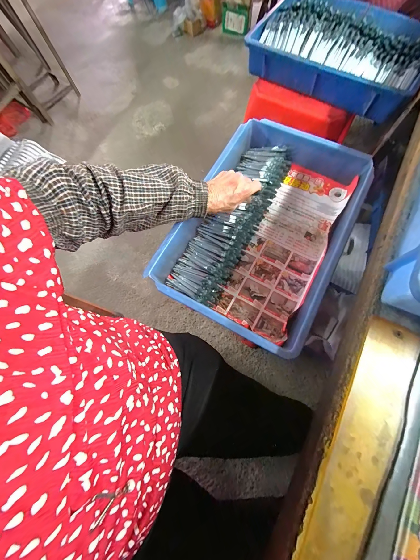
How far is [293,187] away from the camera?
0.50 metres

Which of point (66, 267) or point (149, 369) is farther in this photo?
point (66, 267)

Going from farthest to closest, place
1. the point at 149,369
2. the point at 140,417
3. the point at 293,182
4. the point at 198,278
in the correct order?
the point at 293,182 > the point at 198,278 > the point at 149,369 > the point at 140,417

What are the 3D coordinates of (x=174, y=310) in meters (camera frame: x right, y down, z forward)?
(-0.157, 0.132, 0.928)

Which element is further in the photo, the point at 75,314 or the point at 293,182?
the point at 293,182

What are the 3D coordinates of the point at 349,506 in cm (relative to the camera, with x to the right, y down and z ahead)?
(13.4, 21.7, 20.3)

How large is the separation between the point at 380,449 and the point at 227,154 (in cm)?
51.4

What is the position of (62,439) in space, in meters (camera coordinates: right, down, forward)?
(-0.118, 0.128, 0.170)

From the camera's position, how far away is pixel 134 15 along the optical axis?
1566 mm

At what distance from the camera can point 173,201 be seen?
1.085 feet

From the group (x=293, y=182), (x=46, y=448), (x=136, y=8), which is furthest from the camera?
(x=136, y=8)

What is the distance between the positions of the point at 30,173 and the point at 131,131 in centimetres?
124.7

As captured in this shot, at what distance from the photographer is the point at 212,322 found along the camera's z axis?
90.4 centimetres

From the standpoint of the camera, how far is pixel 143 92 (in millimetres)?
1299

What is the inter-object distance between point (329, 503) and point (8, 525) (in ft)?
0.85

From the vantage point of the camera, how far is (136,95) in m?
1.30

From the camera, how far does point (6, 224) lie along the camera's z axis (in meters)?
0.19

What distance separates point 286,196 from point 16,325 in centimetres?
51.6

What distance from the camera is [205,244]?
1.441ft

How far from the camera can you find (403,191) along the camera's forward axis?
30.7 cm

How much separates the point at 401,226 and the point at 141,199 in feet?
1.20

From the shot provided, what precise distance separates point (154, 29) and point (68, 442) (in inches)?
92.15

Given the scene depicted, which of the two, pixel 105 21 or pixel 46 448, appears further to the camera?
pixel 105 21
